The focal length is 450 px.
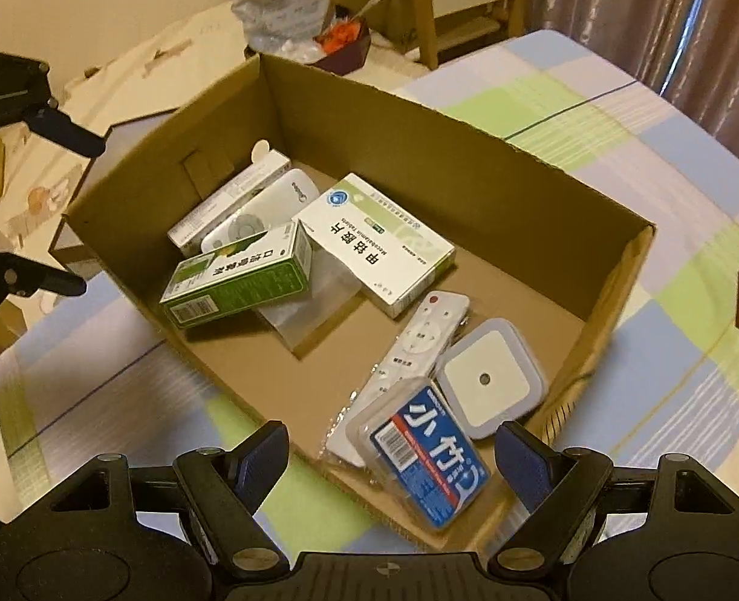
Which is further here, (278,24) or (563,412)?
(278,24)

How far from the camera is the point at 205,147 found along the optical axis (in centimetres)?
34.7

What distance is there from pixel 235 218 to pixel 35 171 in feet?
3.538

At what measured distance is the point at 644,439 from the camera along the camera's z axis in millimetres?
277

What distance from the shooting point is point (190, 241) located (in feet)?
1.179

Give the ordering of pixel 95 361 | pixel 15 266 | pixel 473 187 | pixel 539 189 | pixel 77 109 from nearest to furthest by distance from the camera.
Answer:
1. pixel 15 266
2. pixel 539 189
3. pixel 473 187
4. pixel 95 361
5. pixel 77 109

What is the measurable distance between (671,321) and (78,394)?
1.697ft

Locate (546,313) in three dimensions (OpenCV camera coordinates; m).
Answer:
(0.138, 0.009, 0.336)

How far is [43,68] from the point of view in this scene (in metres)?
0.187

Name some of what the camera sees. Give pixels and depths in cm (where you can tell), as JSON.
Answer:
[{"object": "open brown cardboard box", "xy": [450, 157], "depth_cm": 29.7}, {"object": "bench", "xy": [661, 144], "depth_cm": 41.7}, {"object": "blue-labelled clear plastic case", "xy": [429, 462]}]

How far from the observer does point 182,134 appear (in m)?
0.321

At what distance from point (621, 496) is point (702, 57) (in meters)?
1.480

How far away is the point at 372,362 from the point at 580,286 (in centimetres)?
16.3

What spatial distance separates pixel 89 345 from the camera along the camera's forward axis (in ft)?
1.183

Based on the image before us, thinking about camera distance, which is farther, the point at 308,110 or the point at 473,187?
the point at 308,110

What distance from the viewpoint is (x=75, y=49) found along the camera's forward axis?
3.666 ft

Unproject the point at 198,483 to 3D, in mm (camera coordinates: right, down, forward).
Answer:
(-33, 34, 77)

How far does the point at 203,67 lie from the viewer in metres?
1.087
